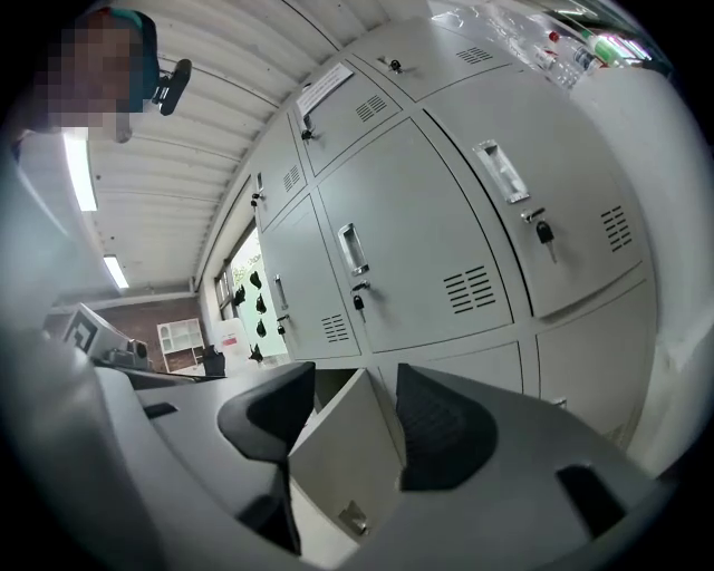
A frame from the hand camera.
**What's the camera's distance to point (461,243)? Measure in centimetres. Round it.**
24

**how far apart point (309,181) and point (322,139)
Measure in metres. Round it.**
0.12

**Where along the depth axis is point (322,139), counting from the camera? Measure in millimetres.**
365

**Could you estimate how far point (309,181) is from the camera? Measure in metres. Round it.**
0.40

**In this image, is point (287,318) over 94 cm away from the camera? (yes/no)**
no

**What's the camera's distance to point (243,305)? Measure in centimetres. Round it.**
233

